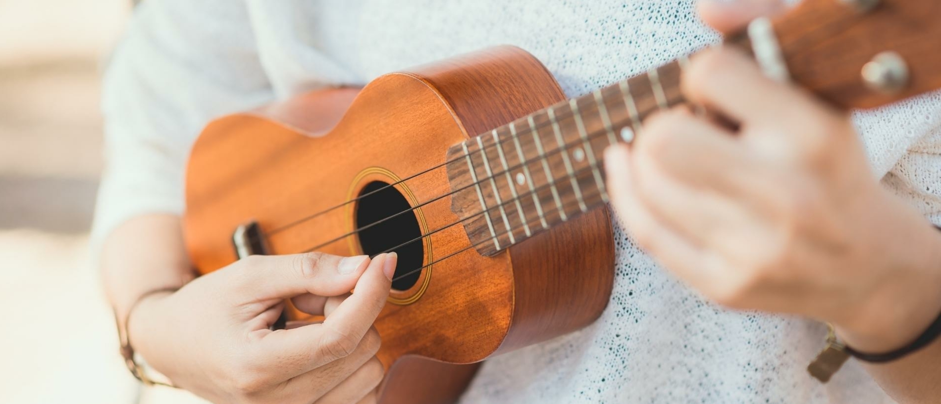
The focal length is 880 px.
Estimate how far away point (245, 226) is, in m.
0.445
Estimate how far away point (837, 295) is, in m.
0.243
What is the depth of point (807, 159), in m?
0.228
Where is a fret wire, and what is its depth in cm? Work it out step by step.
Position in the image: (481, 195)
Opposite edges: (463, 142), (498, 249)
Apparent size = √((498 - 463)² + (249 - 142)²) = 113 px
Actual size ≈ 4.0 cm
Distance = focal length × actual size / apparent size = 880 × 4.0 / 113 = 31.2 cm
